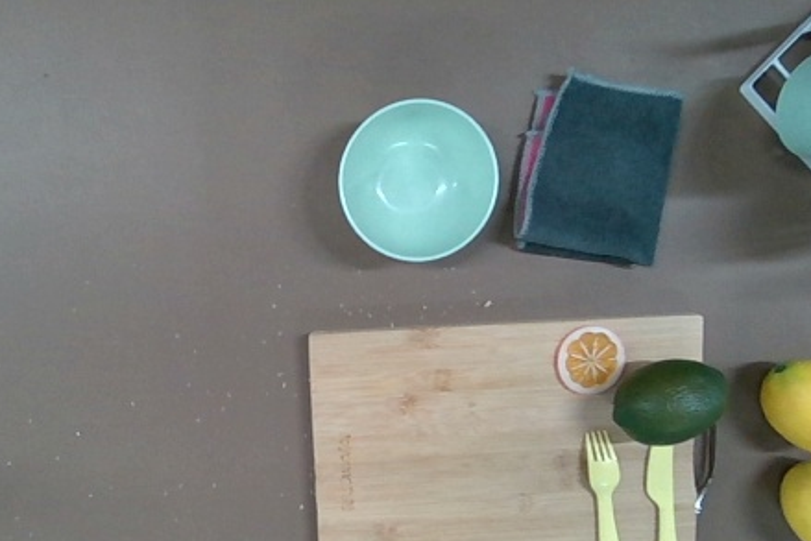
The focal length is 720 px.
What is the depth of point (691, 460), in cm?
60.5
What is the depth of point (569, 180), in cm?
56.5
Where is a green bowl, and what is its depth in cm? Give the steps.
Position in the image: (420, 180)
Opposite edges: (361, 237), (476, 122)
Span in the image = sqrt((476 - 361)^2 + (237 - 122)^2) = 163 px
Actual span: about 12.0 cm
Distance = focal length * actual span / span in the image = 720 * 12.0 / 163 = 53.0 cm
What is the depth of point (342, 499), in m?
0.610
